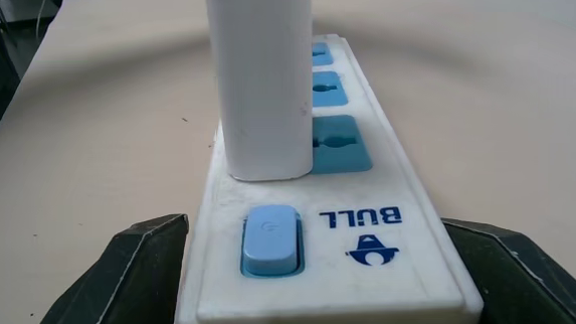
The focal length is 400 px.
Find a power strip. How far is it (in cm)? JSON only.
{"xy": [328, 282], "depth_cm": 7.4}
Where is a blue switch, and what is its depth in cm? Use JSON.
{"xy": [272, 252], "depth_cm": 7.8}
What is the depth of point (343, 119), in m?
0.122
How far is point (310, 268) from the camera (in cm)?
7.8
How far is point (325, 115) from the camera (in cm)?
12.8
